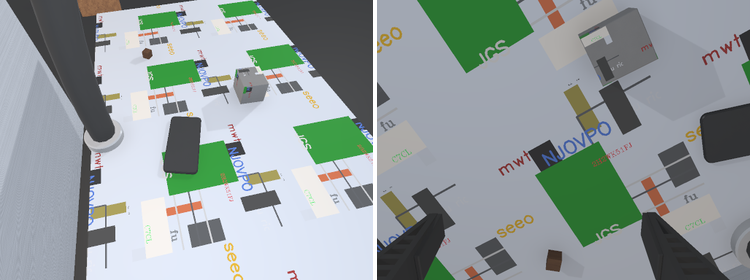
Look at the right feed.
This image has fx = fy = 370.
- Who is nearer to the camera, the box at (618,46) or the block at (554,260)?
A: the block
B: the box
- B: the box
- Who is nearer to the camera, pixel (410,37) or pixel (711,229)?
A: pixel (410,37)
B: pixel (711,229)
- A: pixel (410,37)
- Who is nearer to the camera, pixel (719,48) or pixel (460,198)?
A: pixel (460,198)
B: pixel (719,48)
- B: pixel (719,48)
